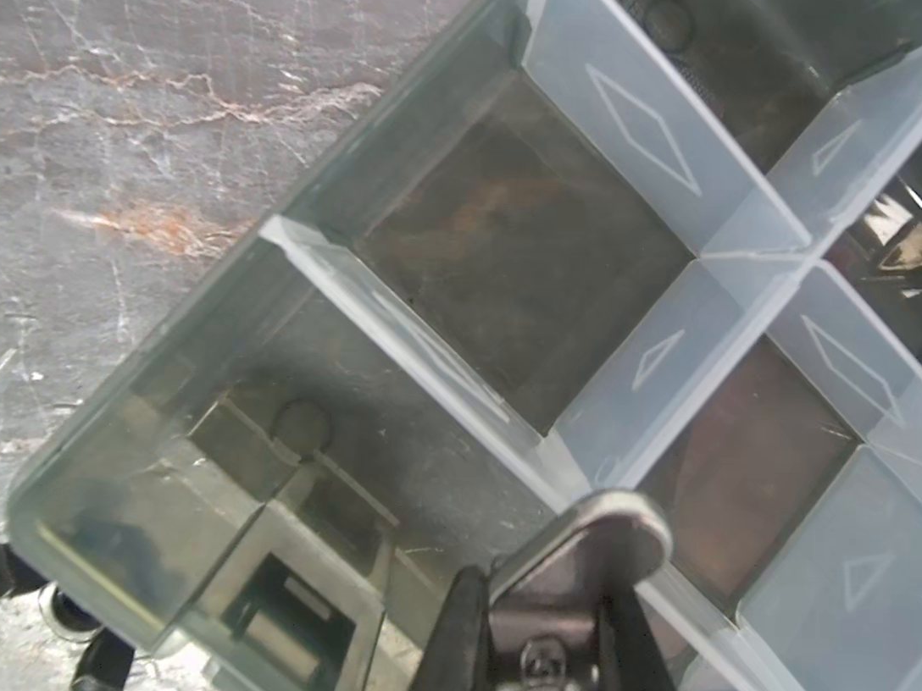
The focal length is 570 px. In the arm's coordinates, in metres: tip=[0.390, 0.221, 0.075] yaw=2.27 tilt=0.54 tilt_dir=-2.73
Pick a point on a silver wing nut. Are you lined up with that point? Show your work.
Silver wing nut: pixel (588, 535)
Spot straight below the gripper: (548, 613)
Offset right in the picture ≈ 0.003 m
Offset up in the picture ≈ 0.019 m
Picture right, in the arm's axes = (cos(yaw), sin(yaw)) = (cos(2.27), sin(2.27)) = (-0.644, 0.765)
Picture up, in the arm's axes = (-sin(yaw), cos(yaw)) = (-0.765, -0.644)
Move = offset right × picture right + offset up × picture up = 0.003 × (-0.644, 0.765) + 0.019 × (-0.765, -0.644) = (-0.016, -0.010) m
Goal = tip + move = (0.390, 0.221) + (-0.016, -0.010) = (0.374, 0.211) m
Distance to move = √((-0.016)² + (-0.010)²) = 0.019 m
Lined up (within 0.02 m)? 0.019 < 0.02, so yes
